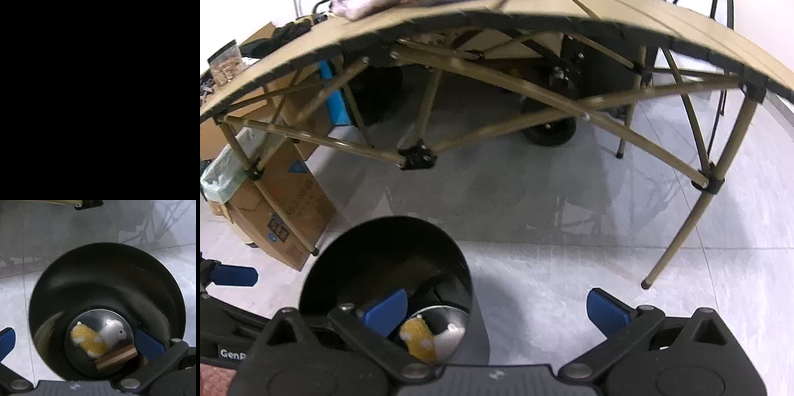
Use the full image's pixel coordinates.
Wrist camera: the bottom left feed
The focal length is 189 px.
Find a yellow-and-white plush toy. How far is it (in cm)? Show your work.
Pixel: (95, 338)
Endpoints: (80, 347), (115, 319)
Size in pixels = √((115 - 80)² + (347 - 319)²) = 45 px
Actual size ≈ 11.1 cm
Depth = focal length × actual size / size in pixels = 189 × 11.1 / 45 = 46.6 cm
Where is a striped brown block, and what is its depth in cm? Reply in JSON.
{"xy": [115, 360], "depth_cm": 39.9}
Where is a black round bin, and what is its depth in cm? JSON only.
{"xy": [158, 275], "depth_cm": 28.1}
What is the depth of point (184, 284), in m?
0.547
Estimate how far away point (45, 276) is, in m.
0.277
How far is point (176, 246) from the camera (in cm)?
61.7
